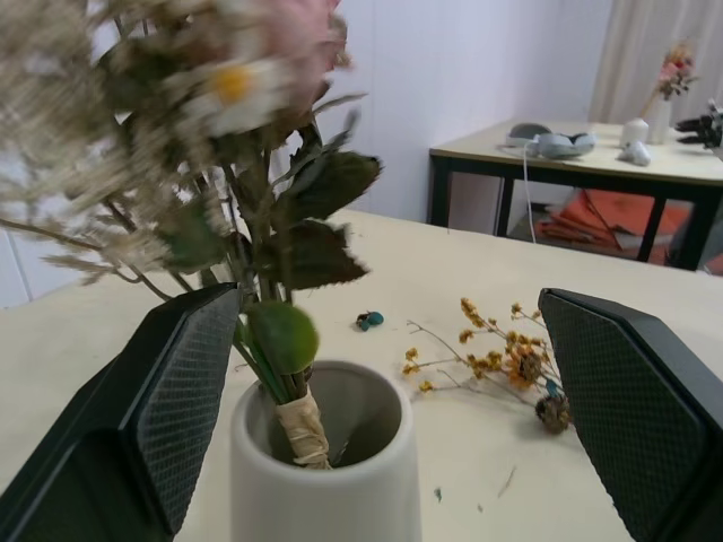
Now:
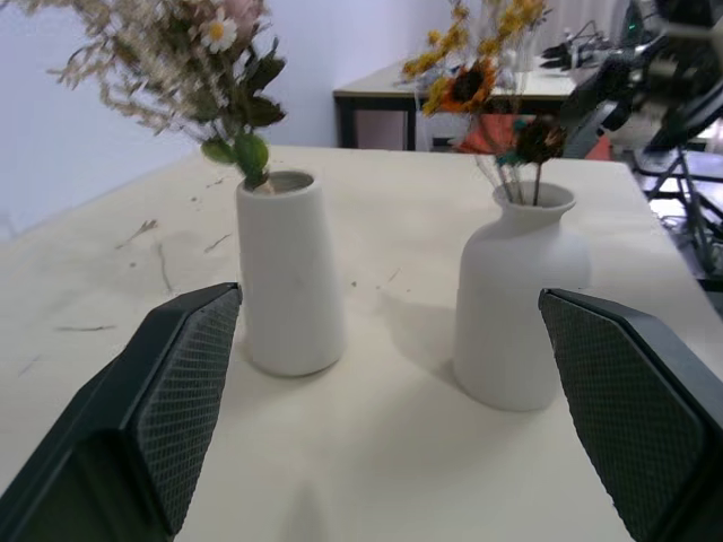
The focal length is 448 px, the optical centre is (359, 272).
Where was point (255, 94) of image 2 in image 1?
[311, 219]
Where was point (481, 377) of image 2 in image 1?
out of view
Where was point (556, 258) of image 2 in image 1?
out of view
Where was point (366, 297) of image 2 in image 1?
[456, 521]
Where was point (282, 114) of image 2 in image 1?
[352, 264]
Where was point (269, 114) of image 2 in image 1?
[328, 269]
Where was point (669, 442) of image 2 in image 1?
on the gripper
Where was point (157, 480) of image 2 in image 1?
on the gripper
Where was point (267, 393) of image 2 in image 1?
out of view
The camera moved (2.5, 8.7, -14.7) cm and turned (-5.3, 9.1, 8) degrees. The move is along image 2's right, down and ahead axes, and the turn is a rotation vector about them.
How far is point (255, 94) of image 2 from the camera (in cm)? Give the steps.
Match in image 1: (311, 219)
Lens distortion: small
Without the rotation = (311, 219) rotated by (5.3, -9.1, -8) degrees = (226, 187)
Parallax in y = 187 - 94 = 93 px
Pixels from centre = 187 - 272 = -85 px
Depth = (focal length * move down - pixels from centre * move ahead) / parallax = (448 * 8.7 - (-85) * (-14.7)) / 93 = (3897.6 - 1249.5) / 93 = 2648.1 / 93 = 28.5 cm
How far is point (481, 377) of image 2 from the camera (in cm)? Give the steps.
Match in image 1: out of view, so can't triangulate
Depth ≈ 28.2 cm
